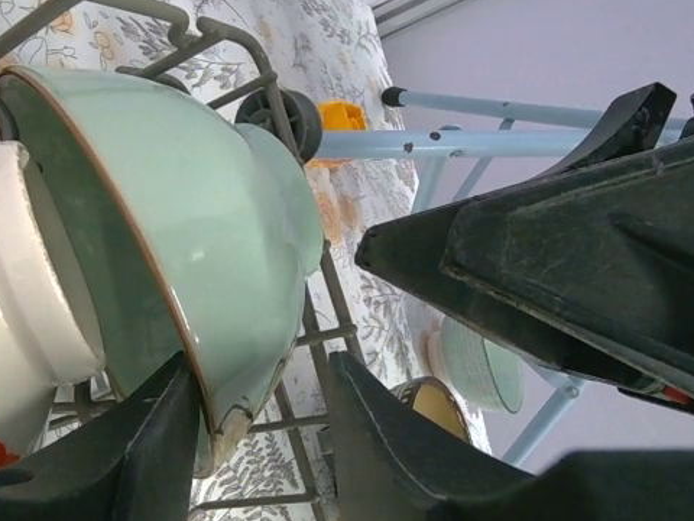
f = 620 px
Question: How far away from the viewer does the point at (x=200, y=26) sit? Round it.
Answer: Maybe 18 centimetres.

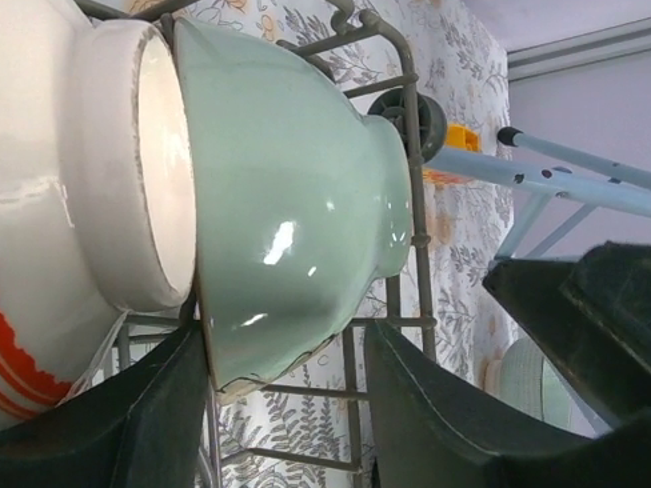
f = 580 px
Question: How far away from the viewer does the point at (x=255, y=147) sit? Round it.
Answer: Maybe 13 centimetres.

